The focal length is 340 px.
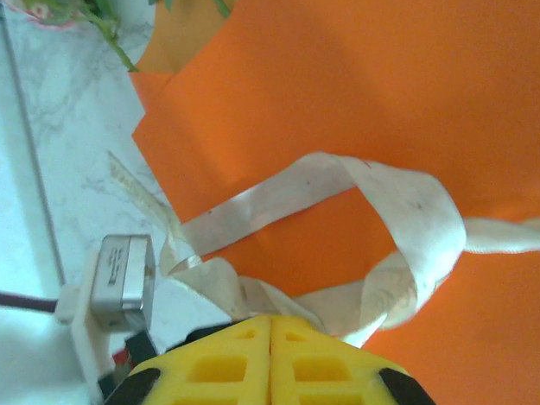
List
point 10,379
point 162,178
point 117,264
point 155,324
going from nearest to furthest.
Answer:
point 117,264 < point 162,178 < point 155,324 < point 10,379

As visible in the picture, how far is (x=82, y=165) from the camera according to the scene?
406 mm

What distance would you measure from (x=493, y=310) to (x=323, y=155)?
0.307 ft

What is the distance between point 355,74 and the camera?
0.489 ft

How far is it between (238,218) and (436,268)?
0.12 metres

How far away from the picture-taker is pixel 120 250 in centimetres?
17.3

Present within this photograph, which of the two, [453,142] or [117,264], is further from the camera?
[117,264]

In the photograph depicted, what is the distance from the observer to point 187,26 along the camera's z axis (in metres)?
0.25

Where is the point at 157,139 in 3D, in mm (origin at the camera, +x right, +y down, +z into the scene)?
(-76, -42, 229)

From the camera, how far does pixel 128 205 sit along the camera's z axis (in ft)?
1.15

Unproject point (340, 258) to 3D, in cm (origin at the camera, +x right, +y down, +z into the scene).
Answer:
(3.6, 2.8, 17.1)

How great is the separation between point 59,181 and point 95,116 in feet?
0.52

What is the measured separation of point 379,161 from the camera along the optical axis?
0.487 feet

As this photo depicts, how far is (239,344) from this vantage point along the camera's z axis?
0.07m

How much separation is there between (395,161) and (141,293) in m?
0.13

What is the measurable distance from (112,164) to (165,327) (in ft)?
0.58

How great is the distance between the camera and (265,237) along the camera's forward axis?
0.653 feet

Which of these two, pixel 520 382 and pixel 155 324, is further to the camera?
pixel 155 324

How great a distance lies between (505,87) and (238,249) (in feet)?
0.51

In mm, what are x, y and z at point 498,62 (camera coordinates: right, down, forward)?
(79, -48, 117)

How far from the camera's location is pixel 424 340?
146 millimetres

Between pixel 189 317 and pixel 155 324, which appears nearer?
pixel 189 317

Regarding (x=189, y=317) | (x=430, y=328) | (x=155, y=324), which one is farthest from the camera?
(x=155, y=324)
